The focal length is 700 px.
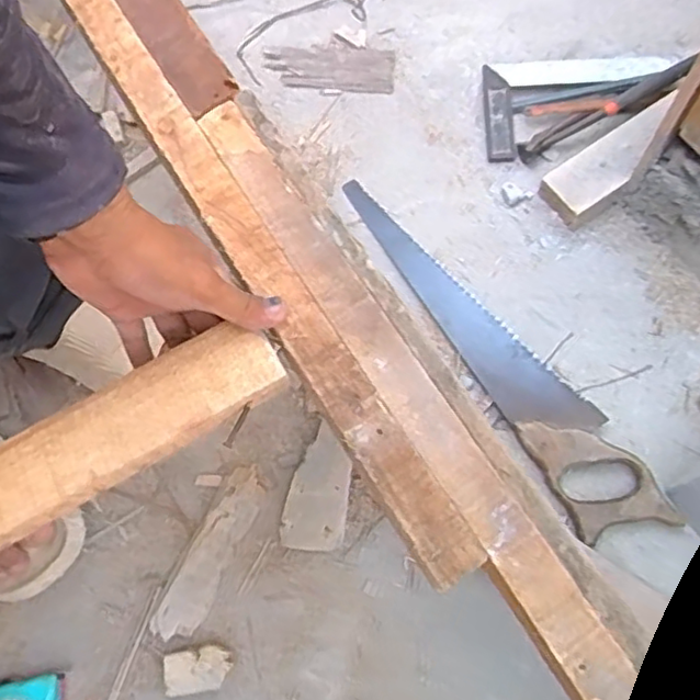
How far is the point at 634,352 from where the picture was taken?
712mm

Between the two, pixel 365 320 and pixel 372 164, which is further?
pixel 372 164

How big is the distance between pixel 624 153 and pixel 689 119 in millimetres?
137

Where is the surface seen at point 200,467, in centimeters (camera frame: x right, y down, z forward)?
(-14.8, 11.7, 69.0)

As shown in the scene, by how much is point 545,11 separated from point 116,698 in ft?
2.853

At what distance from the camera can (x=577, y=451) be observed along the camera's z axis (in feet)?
2.165

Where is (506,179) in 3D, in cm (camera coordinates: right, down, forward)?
(17.3, -18.9, 76.9)

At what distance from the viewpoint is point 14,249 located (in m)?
0.575

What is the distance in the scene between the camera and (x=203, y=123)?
0.533 m

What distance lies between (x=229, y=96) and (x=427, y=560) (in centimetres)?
37.2

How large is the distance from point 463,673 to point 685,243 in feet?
1.567

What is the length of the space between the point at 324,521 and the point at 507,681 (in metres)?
0.213

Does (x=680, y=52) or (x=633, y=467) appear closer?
(x=633, y=467)

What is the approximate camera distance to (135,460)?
46.1cm

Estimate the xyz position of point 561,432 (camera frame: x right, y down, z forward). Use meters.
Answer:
(0.202, 0.079, 0.664)

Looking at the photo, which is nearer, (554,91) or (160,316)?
(160,316)

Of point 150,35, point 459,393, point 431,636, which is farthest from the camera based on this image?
point 431,636

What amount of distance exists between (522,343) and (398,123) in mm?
299

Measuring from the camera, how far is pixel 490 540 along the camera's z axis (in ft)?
1.379

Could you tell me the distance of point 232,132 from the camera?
52.8 centimetres

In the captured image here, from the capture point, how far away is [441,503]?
16.91 inches

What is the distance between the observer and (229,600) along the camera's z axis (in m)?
0.649

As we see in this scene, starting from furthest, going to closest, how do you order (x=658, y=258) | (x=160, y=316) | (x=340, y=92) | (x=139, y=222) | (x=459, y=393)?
1. (x=340, y=92)
2. (x=658, y=258)
3. (x=160, y=316)
4. (x=459, y=393)
5. (x=139, y=222)
